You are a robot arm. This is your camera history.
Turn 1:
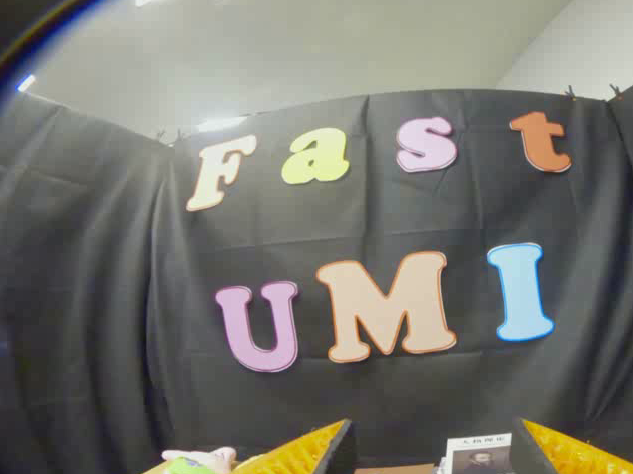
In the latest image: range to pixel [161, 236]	1262 millimetres
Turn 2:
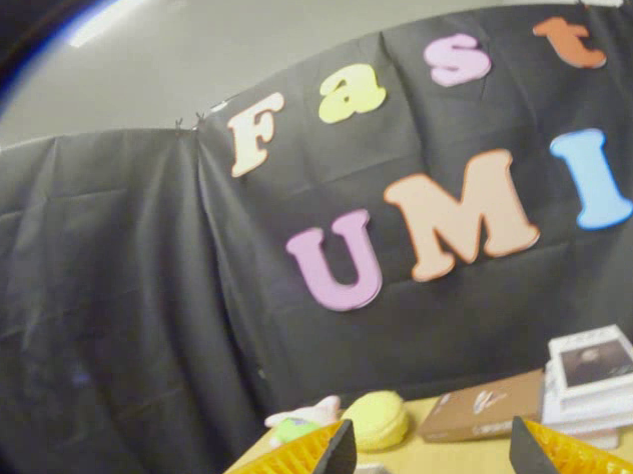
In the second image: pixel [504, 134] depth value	833 millimetres
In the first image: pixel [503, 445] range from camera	486 millimetres
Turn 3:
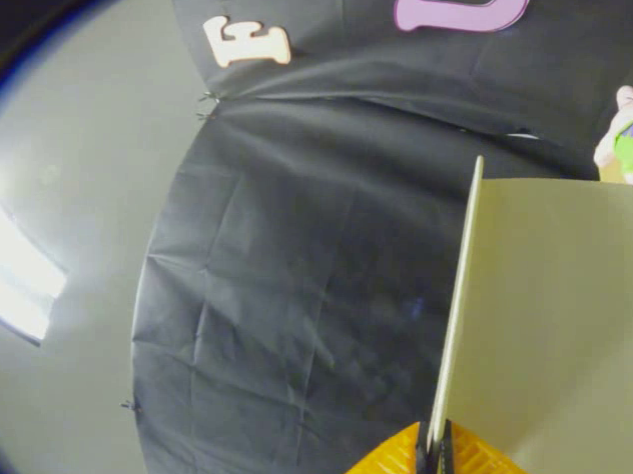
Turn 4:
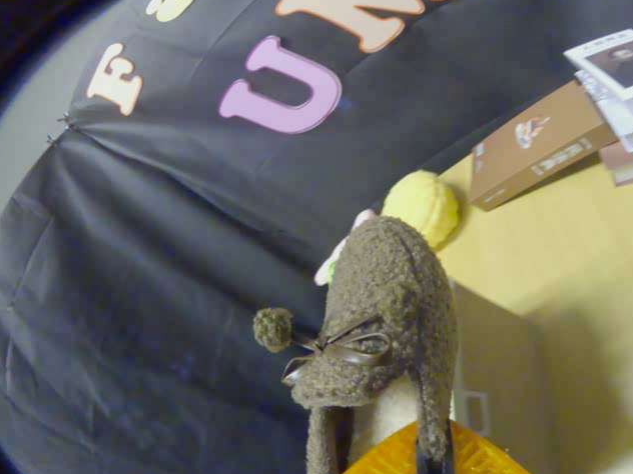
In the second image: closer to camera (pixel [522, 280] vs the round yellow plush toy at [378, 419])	the round yellow plush toy at [378, 419]
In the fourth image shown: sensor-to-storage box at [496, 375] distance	212 millimetres
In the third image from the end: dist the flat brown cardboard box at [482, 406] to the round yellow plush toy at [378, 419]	227 millimetres
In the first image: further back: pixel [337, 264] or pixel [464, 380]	pixel [337, 264]
